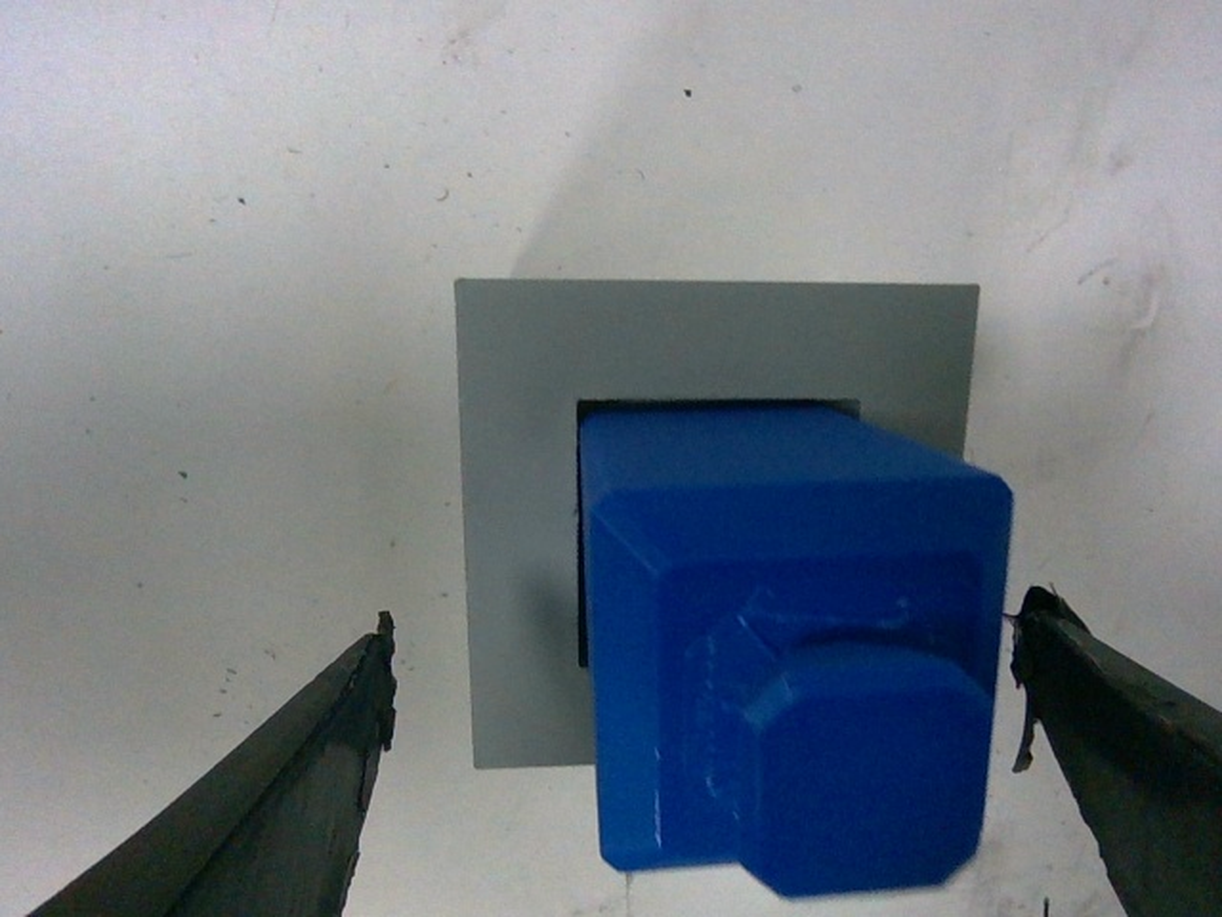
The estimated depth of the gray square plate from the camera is 128 millimetres.
